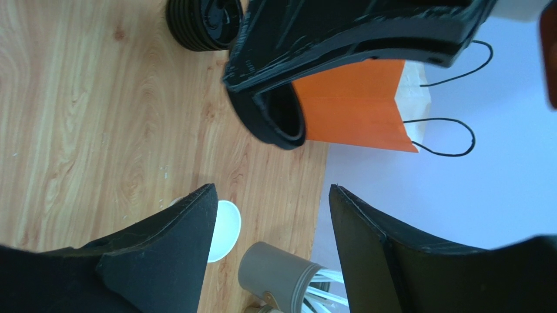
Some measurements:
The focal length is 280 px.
Measured along the approach axis, the fingertips are short of the grey cylindrical cup seen at (275, 273) by 8.3 centimeters.
